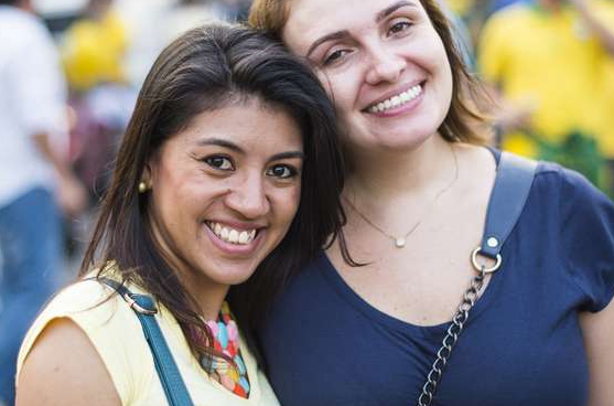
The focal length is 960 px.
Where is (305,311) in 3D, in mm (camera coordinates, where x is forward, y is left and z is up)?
(2163, 2, -244)

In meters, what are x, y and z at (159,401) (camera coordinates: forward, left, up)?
(1.82, 0.28, -0.37)

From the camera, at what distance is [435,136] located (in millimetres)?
2391

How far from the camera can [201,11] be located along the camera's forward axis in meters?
12.9

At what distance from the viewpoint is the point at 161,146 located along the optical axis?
6.73 feet

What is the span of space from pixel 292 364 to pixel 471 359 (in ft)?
1.30

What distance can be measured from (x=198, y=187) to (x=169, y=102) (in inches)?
7.5

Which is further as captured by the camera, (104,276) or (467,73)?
(467,73)

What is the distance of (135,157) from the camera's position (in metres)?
2.06

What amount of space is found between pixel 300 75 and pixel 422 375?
0.69m

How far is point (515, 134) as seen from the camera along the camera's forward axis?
17.6 ft

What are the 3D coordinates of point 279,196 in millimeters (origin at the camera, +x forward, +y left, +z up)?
(2052, 59, 13)

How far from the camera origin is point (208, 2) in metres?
22.5

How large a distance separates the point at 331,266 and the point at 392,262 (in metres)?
0.14

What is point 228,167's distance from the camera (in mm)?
1992

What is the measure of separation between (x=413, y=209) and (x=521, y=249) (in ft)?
0.98

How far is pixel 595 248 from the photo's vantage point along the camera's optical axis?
2111 millimetres

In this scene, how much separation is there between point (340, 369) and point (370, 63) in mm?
669

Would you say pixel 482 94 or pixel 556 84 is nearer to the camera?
pixel 482 94

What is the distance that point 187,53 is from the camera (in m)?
2.05

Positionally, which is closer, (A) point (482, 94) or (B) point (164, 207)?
(B) point (164, 207)

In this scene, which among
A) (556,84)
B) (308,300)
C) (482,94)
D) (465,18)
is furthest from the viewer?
(465,18)

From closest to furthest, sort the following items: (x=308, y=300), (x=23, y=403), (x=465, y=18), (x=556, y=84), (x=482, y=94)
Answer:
(x=23, y=403)
(x=308, y=300)
(x=482, y=94)
(x=556, y=84)
(x=465, y=18)
